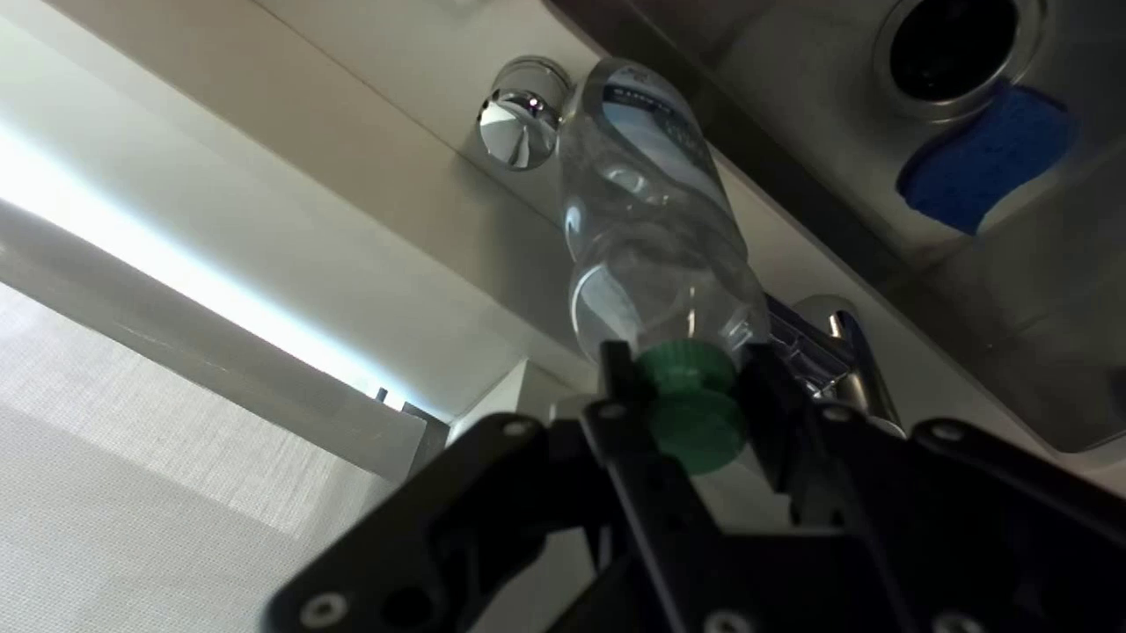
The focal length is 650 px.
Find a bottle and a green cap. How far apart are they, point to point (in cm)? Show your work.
Bottle: pixel (666, 291), depth ≈ 17.1 cm
Green cap: pixel (693, 416), depth ≈ 15.0 cm
Offset across the image ≈ 3.0 cm
Depth offset = 17.1 - 15.0 = 2.1 cm
Total distance = sqrt(offset across the image^2 + depth offset^2) = sqrt(3.0^2 + 2.1^2) = 3.7 cm
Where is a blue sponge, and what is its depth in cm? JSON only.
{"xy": [968, 170], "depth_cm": 52.1}
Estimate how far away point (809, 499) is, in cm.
12.3
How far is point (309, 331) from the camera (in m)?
0.37
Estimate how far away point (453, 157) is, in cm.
38.4
